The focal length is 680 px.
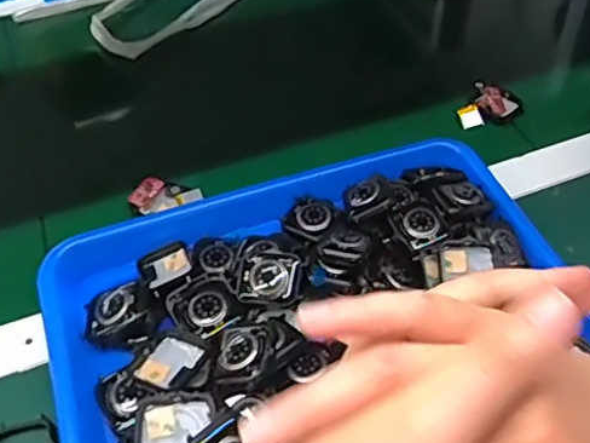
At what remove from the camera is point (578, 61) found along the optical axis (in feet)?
3.099

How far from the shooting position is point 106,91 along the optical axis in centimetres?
111.3

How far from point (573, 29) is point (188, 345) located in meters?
0.783

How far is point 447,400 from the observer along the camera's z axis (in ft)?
0.605

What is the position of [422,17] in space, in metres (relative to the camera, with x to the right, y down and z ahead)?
(0.334, -0.530, 1.702)

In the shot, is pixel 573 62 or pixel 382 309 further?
pixel 573 62

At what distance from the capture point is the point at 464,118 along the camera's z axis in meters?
0.593

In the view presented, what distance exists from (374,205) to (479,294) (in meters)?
0.242

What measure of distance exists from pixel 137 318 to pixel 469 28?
1.365 meters

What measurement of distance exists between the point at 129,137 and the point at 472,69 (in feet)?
3.063

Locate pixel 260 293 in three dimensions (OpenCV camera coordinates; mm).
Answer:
(-20, 45, 442)

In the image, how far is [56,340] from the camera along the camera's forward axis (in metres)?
0.428

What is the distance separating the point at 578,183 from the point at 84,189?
2.865 ft

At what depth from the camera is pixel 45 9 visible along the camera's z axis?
0.729 m

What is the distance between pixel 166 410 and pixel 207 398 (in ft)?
0.075

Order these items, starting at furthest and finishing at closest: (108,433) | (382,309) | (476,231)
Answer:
(476,231)
(108,433)
(382,309)

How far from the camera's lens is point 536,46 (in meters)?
1.444

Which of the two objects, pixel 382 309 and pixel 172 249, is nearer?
pixel 382 309

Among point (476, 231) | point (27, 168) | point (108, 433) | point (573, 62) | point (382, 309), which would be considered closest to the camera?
point (382, 309)

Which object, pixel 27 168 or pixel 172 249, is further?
pixel 27 168

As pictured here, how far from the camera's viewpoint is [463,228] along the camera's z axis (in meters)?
0.468

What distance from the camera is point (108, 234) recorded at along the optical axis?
490 mm

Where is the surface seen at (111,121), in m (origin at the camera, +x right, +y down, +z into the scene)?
(-0.294, -0.165, 1.133)
